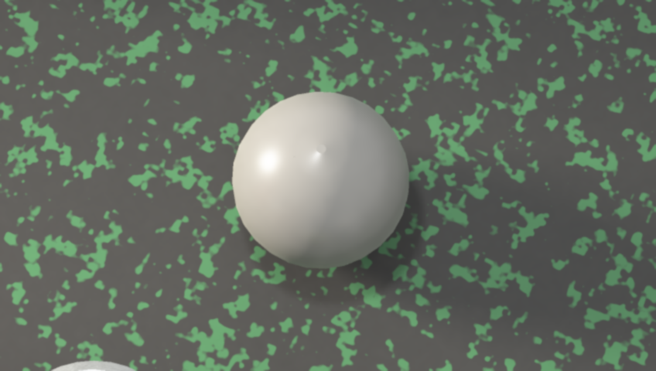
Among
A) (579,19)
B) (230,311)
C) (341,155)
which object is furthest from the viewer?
(579,19)

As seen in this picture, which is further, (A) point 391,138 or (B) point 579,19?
(B) point 579,19

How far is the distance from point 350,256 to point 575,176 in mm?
117

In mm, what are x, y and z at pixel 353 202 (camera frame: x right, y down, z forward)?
(10, 7, 621)

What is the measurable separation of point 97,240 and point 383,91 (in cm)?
14.1

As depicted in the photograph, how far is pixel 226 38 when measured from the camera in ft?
2.34

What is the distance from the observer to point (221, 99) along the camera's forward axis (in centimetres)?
70.4

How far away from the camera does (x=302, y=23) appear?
717 mm

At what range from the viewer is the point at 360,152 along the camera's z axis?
0.62m

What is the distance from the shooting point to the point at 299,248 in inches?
24.85

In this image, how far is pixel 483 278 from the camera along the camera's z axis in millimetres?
678

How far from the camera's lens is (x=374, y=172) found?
2.050ft

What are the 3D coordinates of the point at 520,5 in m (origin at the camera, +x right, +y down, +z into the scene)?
(0.087, -0.081, 0.721)

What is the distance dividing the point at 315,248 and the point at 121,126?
121 millimetres

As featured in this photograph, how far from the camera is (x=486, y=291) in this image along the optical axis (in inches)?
26.61

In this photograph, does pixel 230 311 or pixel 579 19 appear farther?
pixel 579 19

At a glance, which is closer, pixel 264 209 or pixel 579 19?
pixel 264 209

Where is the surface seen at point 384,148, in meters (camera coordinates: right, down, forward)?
(0.022, -0.015, 0.631)

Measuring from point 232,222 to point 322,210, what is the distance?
77 millimetres

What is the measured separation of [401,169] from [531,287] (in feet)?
0.28

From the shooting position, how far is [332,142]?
621mm

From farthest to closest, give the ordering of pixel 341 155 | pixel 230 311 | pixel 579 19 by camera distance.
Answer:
pixel 579 19
pixel 230 311
pixel 341 155
